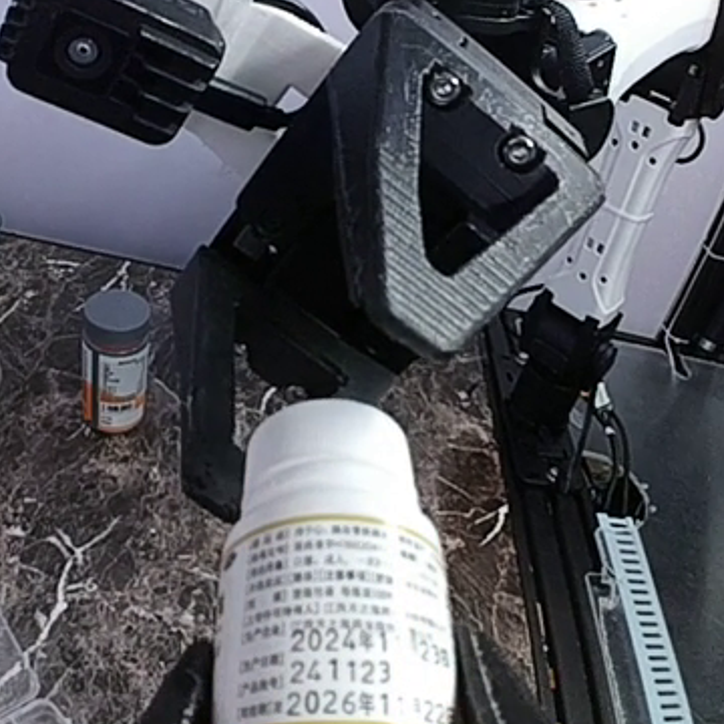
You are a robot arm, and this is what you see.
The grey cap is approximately 5 cm in width.
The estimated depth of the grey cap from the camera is 49 cm.
